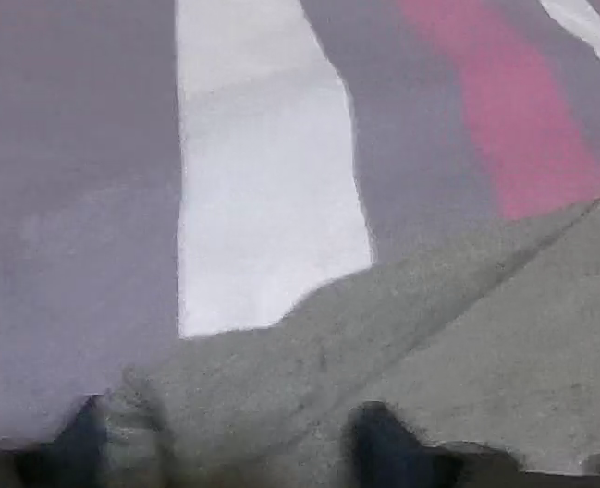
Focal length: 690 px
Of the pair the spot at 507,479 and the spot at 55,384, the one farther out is the spot at 55,384.
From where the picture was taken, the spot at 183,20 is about 24 centimeters away.
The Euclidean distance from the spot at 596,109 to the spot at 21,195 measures 23 centimeters.
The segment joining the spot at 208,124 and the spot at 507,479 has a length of 14 centimeters.
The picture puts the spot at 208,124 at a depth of 20 centimeters.
